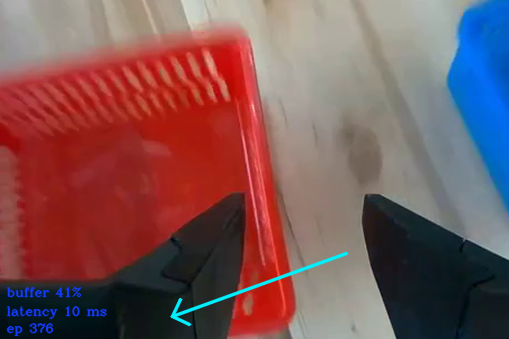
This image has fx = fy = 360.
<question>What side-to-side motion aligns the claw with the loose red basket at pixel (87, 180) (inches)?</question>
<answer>4.6 inches left</answer>
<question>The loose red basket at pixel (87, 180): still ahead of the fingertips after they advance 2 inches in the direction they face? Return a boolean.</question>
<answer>True</answer>
